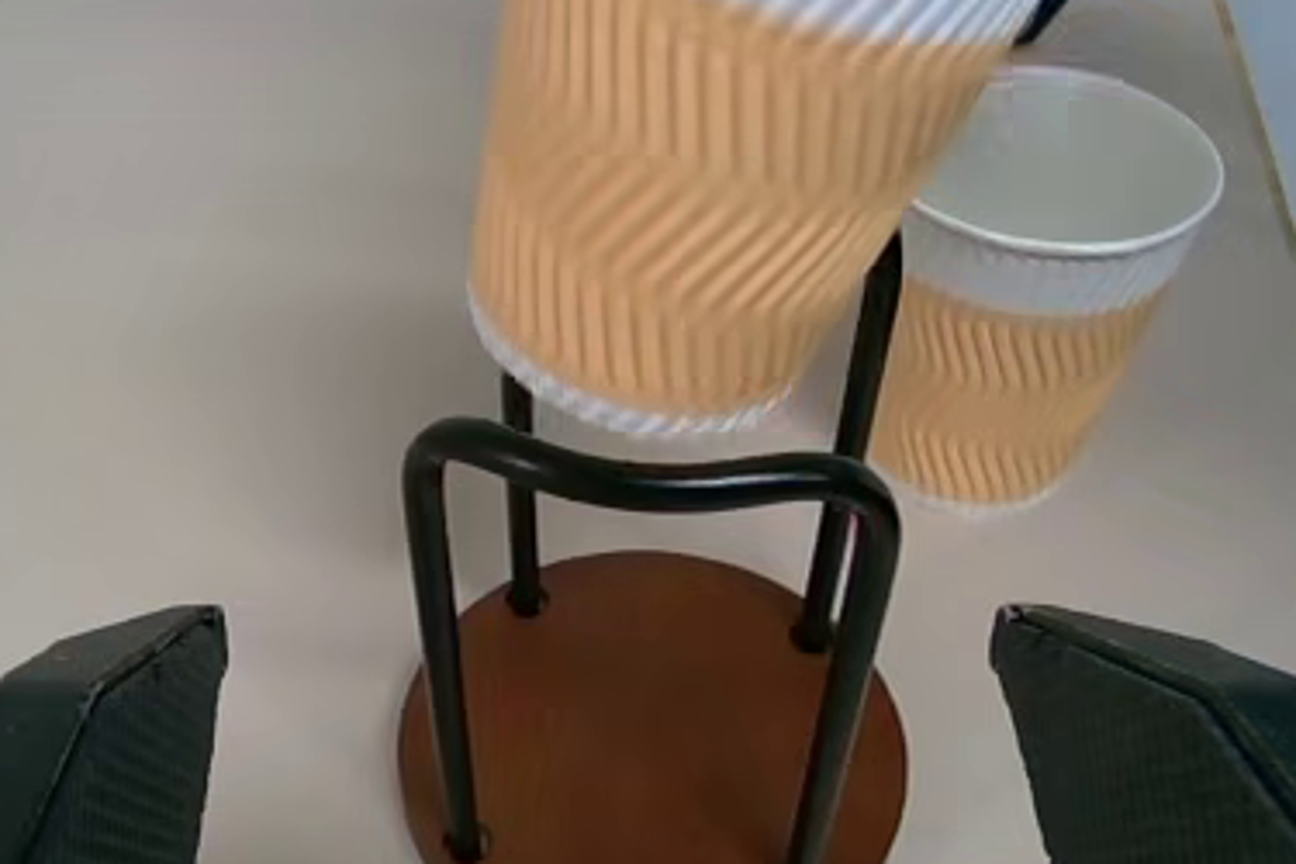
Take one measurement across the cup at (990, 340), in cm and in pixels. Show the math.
Physical size ≈ 10.0 cm
Opposite edges: (912, 484), (1129, 86)
Size in pixels = √((1129 - 912)² + (484 - 86)²) = 453 px
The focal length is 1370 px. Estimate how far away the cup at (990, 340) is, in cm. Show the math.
Depth = focal length × physical size / size in pixels = 1370 × 10.0 / 453 = 30.2 cm
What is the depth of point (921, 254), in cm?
29.0
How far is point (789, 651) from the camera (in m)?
0.30
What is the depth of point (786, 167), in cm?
17.4
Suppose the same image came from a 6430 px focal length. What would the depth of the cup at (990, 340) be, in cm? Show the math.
Depth = focal length × physical size / size in pixels = 6430 × 10.0 / 453 = 141.9 cm
